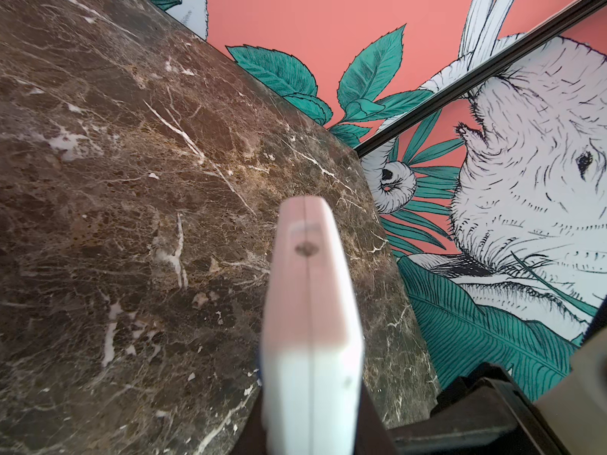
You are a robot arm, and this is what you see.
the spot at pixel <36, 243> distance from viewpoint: 0.175 m
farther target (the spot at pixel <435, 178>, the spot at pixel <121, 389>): the spot at pixel <435, 178>
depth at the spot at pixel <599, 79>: 0.550 m
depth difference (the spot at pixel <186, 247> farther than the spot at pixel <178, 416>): 0.054 m
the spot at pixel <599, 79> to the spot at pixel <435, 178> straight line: 0.387 m
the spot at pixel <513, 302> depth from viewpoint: 0.623 m
